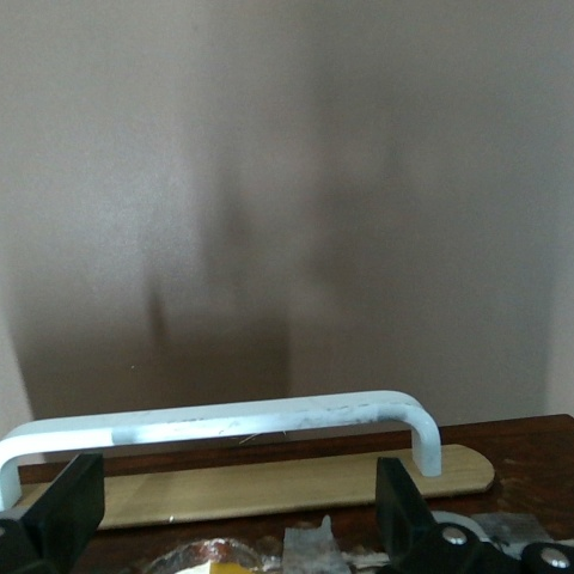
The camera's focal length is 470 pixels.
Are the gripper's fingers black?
Yes, the gripper's fingers are black.

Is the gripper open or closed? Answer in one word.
Open

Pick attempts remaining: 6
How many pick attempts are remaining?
There are 6 pick attempts remaining.

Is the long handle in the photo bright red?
No, the long handle is white.

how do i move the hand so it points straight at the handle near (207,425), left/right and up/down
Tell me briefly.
Translate 1.2 cm left and 1.5 cm up.

